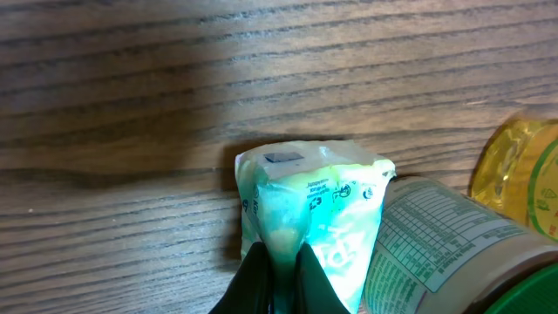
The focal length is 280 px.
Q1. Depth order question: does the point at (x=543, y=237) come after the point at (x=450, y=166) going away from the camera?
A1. no

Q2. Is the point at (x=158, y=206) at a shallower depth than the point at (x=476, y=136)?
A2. yes

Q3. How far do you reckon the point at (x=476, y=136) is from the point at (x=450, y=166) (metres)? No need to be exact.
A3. Best guess: 0.02 meters.

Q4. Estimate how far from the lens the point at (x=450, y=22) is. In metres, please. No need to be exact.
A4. Roughly 0.11 meters from the viewpoint.

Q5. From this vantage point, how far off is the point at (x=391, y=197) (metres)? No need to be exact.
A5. Maybe 0.12 meters.

